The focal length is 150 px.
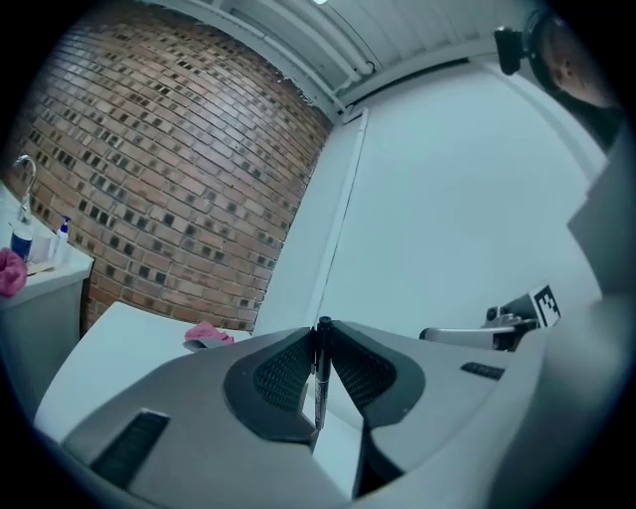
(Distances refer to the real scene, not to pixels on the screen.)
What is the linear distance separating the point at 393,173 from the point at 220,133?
2.862ft

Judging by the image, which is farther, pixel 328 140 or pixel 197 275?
pixel 328 140

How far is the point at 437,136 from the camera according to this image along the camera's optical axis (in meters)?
0.430

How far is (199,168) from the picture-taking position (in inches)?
21.05

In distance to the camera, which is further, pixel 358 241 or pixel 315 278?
pixel 315 278

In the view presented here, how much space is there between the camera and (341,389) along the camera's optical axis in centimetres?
33.8

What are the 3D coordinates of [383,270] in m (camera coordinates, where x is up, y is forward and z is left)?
(-0.049, 0.421, -0.186)

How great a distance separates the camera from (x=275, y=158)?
31.97 inches

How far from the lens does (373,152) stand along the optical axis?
0.661m

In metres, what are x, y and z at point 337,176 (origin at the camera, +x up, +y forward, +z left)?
(0.437, 0.782, -0.098)

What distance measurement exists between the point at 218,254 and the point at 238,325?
38.9 cm

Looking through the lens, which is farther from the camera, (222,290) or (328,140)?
(328,140)

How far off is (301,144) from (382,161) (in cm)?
65.3

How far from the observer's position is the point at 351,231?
1.848 ft

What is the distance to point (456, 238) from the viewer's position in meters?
0.309

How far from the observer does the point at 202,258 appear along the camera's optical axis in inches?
22.87

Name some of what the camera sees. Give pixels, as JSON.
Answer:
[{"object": "pen", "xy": [318, 383]}]

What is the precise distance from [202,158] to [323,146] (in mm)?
926
